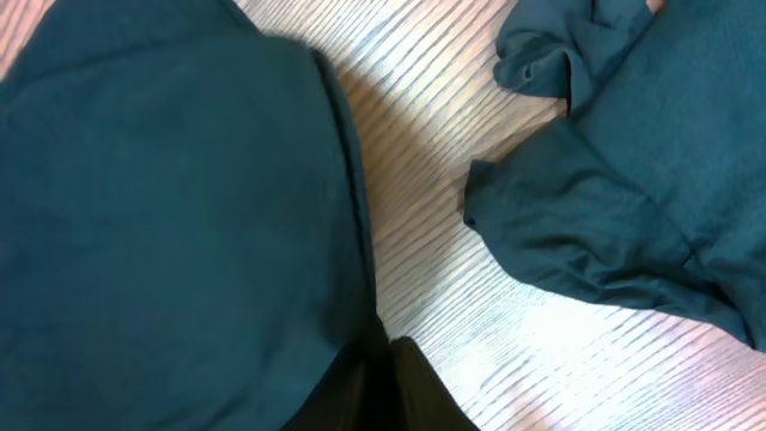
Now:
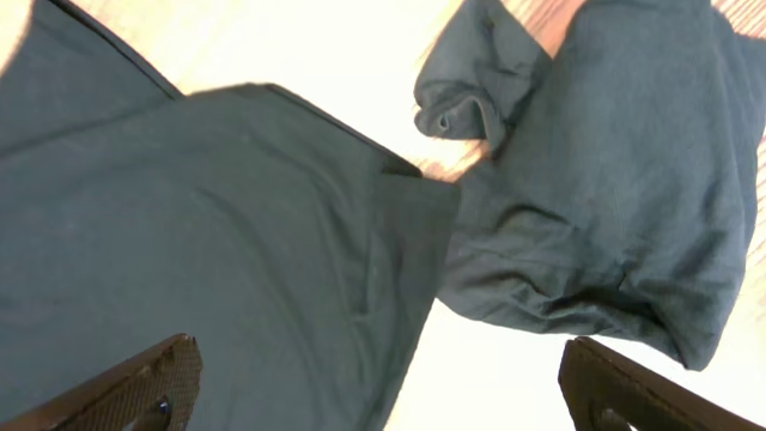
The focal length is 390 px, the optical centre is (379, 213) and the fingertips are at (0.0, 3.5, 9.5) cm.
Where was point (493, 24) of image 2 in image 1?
out of view
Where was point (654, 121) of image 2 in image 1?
[763, 89]
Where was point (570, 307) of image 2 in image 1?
[630, 278]
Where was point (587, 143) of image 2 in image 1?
[682, 106]
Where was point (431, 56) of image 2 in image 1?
[519, 6]
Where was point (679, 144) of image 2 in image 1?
out of view
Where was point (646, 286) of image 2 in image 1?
[718, 265]
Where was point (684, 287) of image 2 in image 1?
[761, 269]
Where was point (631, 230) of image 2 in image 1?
[710, 205]
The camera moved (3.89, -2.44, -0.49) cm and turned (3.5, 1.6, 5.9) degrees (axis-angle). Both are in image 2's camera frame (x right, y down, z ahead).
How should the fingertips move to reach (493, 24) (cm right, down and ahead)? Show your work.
Match in image 1: out of view, so can't triangulate
Depth by eye ≈ 26.3 cm
Right of the camera ≈ 7.8 cm
Down from the camera ≈ -12.9 cm
From the fingertips = (right, down, depth) - fingertips = (7.8, -12.9, 26.3) - (0.0, 3.5, 9.5) = (7.8, -16.4, 16.8) cm
Between the fingers? no
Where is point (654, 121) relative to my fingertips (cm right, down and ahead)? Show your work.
Match in image 1: (763, 89)
Lens distortion: small
Corrected for the turn = (763, 89) rotated by (-3.5, -1.6, -5.9) degrees = (722, 81)
Disparity in x = 722 - 654 = 68 px
Pixels from centre = 722 - 379 = 343 px
Depth = (focal length * move right - pixels from centre * move ahead) / disparity = (390 * 3.89 - 343 * (-0.49)) / 68 = (1517.1 - (-168.07)) / 68 = 1685.17 / 68 = 24.8 cm
Right of the camera ≈ 17.7 cm
Down from the camera ≈ -6.0 cm
From the fingertips = (right, down, depth) - fingertips = (17.7, -6.0, 24.8) - (0.0, 3.5, 9.5) = (17.7, -9.5, 15.3) cm
Between the fingers? no
